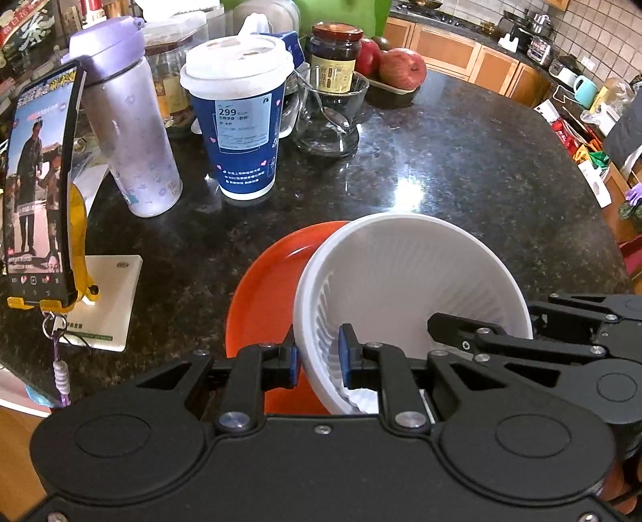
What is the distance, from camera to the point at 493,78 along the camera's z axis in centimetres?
198.3

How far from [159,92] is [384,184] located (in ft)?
0.99

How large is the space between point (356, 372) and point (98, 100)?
0.820 feet

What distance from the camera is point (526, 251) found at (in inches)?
11.95

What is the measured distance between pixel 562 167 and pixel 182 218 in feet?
2.14

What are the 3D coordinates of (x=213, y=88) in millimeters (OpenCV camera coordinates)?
(-80, -125, 177)

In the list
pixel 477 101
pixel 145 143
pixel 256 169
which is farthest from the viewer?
pixel 477 101

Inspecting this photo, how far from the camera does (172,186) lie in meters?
0.27

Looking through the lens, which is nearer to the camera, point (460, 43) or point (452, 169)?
point (452, 169)

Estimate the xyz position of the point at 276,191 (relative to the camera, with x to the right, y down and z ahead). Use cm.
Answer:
(-5.2, -7.6, 30.6)

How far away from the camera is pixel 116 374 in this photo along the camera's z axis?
0.19 meters

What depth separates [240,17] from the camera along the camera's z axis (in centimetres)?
38.0

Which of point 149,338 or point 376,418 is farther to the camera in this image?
point 149,338

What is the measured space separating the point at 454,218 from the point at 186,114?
361mm

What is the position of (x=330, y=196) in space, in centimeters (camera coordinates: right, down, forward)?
(0.6, -7.1, 31.0)

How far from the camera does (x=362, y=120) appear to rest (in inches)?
15.60

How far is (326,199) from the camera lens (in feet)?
1.00

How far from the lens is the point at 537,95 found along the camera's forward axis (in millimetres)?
1956

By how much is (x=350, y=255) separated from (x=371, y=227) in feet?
0.06

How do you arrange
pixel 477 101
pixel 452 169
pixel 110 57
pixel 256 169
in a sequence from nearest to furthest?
pixel 110 57
pixel 256 169
pixel 452 169
pixel 477 101

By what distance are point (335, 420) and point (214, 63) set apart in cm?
21.7

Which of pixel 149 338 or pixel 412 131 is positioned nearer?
pixel 149 338

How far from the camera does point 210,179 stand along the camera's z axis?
30.7cm
